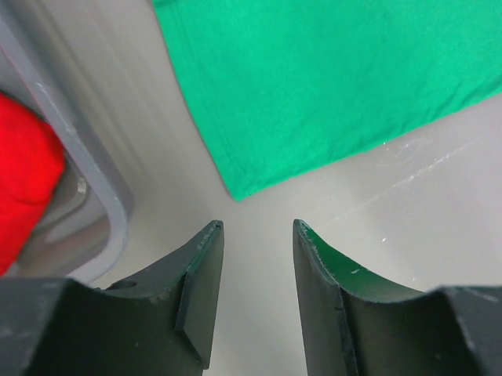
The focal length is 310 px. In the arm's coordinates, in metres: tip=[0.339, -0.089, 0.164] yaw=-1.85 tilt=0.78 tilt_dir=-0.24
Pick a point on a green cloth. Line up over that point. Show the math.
Green cloth: pixel (296, 85)
Where the gripper would land: (265, 195)
Offset right in the image ≈ 0.028 m
Offset up in the image ≈ 0.101 m
Image right, in the arm's axes = (cos(yaw), sin(yaw)) = (cos(-1.85), sin(-1.85)) = (-0.276, -0.961)
Image up, in the arm's axes = (-sin(yaw), cos(yaw)) = (0.961, -0.276)
Move = offset right × image right + offset up × image up = 0.028 × (-0.276, -0.961) + 0.101 × (0.961, -0.276) = (0.089, -0.055) m
Target = tip + move = (0.339, -0.089) + (0.089, -0.055) = (0.428, -0.144) m
Distance to move = √(0.089² + (-0.055)²) = 0.105 m
Already lined up (within 0.02 m)? 0.105 ≥ 0.02, so no
